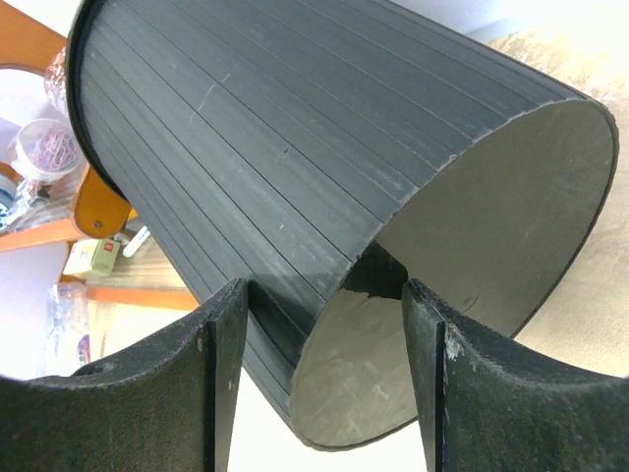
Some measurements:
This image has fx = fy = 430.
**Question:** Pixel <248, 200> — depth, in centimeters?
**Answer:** 14.7cm

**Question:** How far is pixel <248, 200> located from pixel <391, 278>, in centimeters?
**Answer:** 5.5cm

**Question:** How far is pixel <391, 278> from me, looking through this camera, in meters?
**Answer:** 0.138m

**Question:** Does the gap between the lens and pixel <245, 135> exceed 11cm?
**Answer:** Yep

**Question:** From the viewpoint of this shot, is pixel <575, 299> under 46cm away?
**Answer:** Yep

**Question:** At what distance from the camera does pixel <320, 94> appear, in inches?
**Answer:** 5.7in

